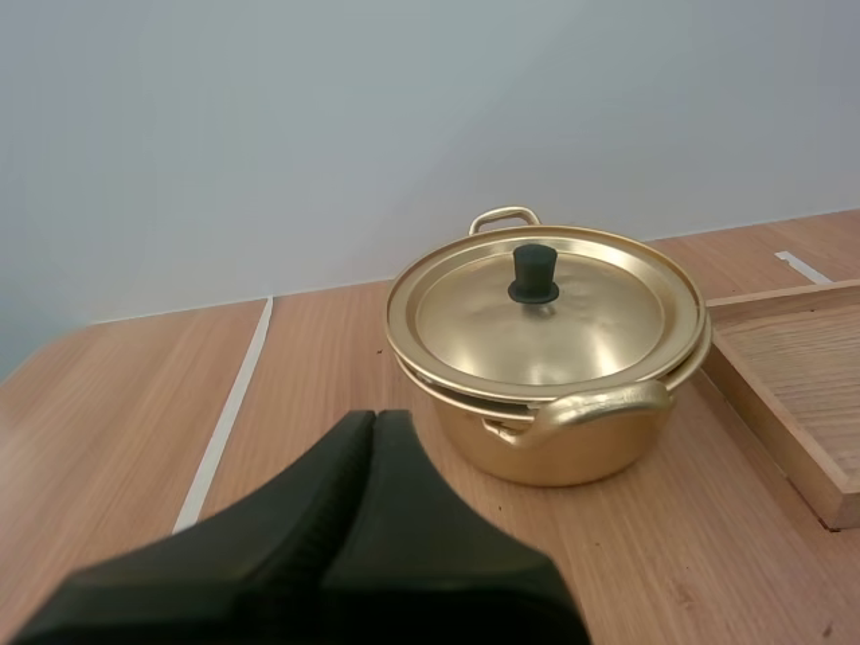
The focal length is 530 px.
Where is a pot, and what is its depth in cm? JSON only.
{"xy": [551, 339], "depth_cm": 25.6}
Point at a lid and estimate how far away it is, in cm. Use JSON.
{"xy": [535, 312], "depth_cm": 27.3}
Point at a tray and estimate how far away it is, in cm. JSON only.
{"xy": [784, 362], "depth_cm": 31.6}
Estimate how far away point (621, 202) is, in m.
0.47
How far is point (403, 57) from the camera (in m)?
0.40
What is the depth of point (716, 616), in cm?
21.0
